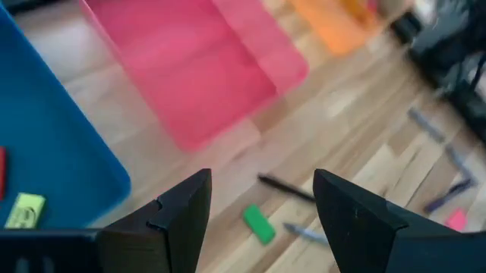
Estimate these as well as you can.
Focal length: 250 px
Q1. Sliding the grey crayon at (308, 233) away from the yellow-green eraser at (24, 210)? Push it right or left, as the camera sees it?
A1. right

Q2. Which has fewer pixel columns between it and the image's left edge: the grey crayon at (308, 233) or the yellow-green eraser at (24, 210)?
A2. the yellow-green eraser

Q3. Which of the black pen at (285, 188) or the grey crayon at (308, 233) leaves more empty space between itself and the bottom of the image?
A3. the black pen

Q4. If you slide a card upward over the picture from the bottom, which of the black pen at (285, 188) or the grey crayon at (308, 233) disappears sooner?
A4. the grey crayon

